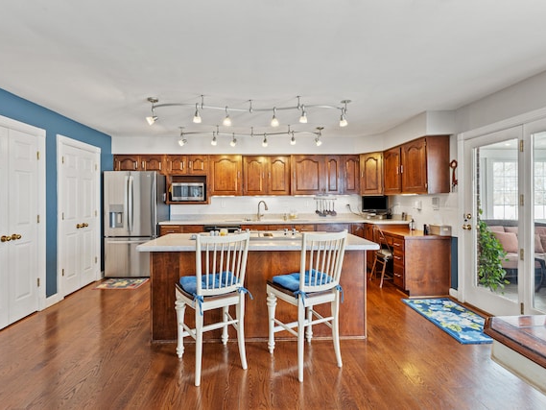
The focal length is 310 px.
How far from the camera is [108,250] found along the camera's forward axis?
201 inches

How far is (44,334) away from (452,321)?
412 centimetres

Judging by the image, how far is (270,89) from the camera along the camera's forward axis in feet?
10.7

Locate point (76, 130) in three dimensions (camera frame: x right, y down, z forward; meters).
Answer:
(-2.85, -1.08, 4.49)

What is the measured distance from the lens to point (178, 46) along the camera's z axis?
2344mm

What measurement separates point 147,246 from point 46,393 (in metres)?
1.18

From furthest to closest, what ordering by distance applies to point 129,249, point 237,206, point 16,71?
point 237,206
point 129,249
point 16,71

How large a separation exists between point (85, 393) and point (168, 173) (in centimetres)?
408

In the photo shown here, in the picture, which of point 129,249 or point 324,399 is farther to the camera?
point 129,249

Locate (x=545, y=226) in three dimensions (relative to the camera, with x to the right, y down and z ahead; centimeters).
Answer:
(249, 19, 295)

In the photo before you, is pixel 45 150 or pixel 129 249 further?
pixel 129 249

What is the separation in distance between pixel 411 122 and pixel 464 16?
272 cm

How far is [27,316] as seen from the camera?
135 inches

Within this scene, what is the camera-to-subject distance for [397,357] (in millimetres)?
2598

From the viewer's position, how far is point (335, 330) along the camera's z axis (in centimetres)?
248

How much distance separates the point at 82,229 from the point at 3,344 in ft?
6.69

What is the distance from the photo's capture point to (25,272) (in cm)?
342

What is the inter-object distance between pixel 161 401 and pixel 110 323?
163 cm

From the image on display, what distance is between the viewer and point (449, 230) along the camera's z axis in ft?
14.0

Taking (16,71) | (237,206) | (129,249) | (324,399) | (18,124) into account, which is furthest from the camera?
(237,206)

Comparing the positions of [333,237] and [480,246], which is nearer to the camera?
[333,237]

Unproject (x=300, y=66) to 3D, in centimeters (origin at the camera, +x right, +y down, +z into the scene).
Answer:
(24, -119, 273)

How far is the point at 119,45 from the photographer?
2301 millimetres
